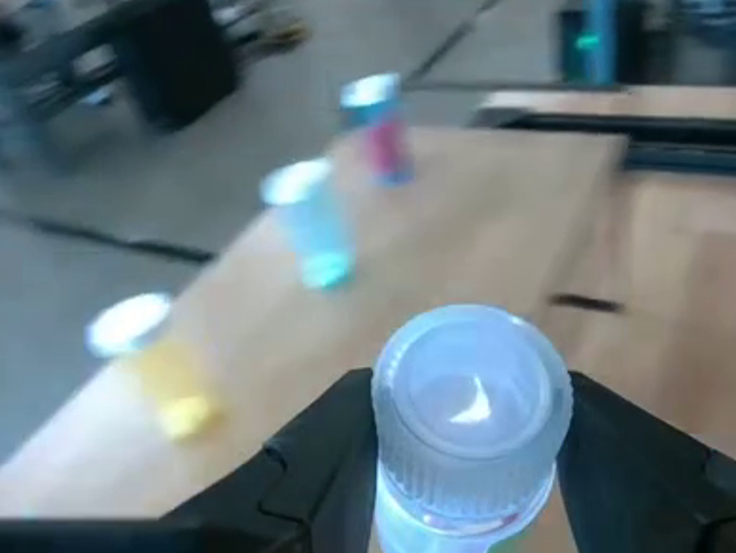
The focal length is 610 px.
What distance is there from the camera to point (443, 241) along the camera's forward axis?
1.074 ft

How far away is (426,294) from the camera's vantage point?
298 mm

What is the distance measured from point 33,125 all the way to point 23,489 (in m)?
3.471

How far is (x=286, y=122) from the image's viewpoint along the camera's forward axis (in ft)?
10.165

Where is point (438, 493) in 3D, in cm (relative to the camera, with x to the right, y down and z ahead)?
(1.1, 3.3, 9.2)

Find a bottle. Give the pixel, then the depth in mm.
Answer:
(470, 445), 90 mm

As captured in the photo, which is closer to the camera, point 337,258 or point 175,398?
point 175,398

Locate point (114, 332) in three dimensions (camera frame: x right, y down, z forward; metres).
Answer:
(-0.094, 0.021, 0.236)

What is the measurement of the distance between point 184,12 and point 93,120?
3.043 ft

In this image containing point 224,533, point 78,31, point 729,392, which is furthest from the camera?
point 78,31

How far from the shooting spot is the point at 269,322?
0.313m

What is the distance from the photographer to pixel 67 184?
3.124 m

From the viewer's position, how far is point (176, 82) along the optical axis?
10.620ft

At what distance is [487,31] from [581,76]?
1571 millimetres

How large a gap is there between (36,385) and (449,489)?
216.0 cm

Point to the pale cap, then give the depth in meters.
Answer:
(472, 391), 0.095 meters

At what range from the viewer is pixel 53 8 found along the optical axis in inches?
134.58

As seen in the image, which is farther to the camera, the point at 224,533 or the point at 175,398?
the point at 175,398

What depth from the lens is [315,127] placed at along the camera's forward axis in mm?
2960
